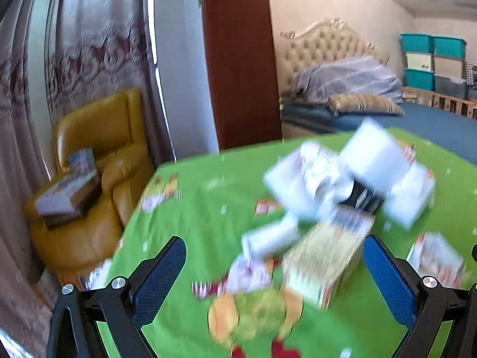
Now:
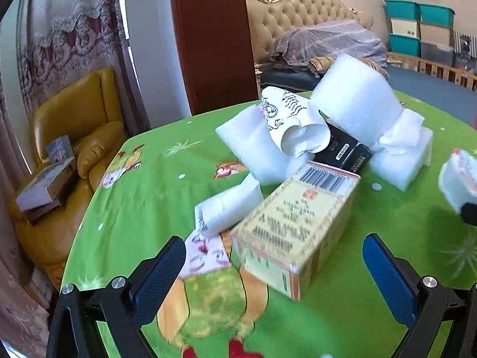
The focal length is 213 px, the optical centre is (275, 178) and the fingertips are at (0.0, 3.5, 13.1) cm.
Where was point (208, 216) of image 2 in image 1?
[256, 248]
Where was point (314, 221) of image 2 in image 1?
[341, 253]
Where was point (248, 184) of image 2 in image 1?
[287, 223]
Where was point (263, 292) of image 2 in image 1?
[299, 304]
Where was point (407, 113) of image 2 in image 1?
[414, 169]
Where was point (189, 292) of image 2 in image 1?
[239, 305]
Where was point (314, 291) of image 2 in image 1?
[338, 304]
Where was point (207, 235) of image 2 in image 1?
[253, 261]
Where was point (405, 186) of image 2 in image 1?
[410, 225]
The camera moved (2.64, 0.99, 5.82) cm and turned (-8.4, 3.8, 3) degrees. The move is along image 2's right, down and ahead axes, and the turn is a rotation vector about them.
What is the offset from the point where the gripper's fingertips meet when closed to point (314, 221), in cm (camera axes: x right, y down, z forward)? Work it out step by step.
Match in image 1: (341, 253)
Lens distortion: too large to triangulate
Depth by eye ≈ 13.2 cm
Right of the camera = (x - centre x) · depth / focal length = (314 - 275) · 13.2 / 213 = 2.4 cm
Down from the camera = (y - centre y) · depth / focal length = (221 - 178) · 13.2 / 213 = 2.7 cm
Offset = (right, down, depth) - fingertips = (2.4, 2.7, 13.2) - (0.0, 3.5, 13.1) = (2.4, -0.8, 0.1) cm
Between the fingers? maybe
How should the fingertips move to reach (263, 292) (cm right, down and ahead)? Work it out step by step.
Match in image 1: (299, 304)
Lens distortion: too large to triangulate
Depth by eye ≈ 14.7 cm
Right of the camera ≈ -0.9 cm
Down from the camera ≈ 8.7 cm
Offset = (right, down, depth) - fingertips = (-0.9, 8.7, 14.7) - (0.0, 3.5, 13.1) = (-0.9, 5.2, 1.6) cm
Between the fingers? no
